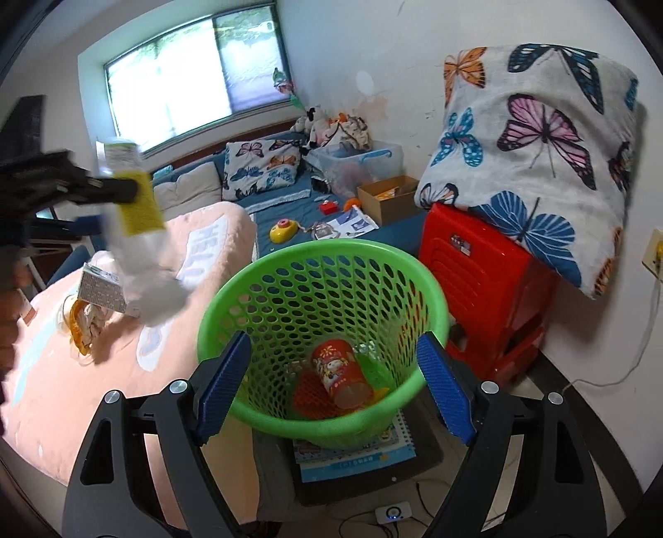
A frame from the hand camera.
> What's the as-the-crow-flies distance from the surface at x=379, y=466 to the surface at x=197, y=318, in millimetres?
350 millimetres
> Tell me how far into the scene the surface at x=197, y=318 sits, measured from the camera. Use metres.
0.278 metres
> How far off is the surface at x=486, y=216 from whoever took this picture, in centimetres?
40.5 centimetres
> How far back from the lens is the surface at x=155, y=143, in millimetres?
2064 millimetres
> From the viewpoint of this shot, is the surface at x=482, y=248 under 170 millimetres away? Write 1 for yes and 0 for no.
0
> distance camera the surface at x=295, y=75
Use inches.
81.7 inches
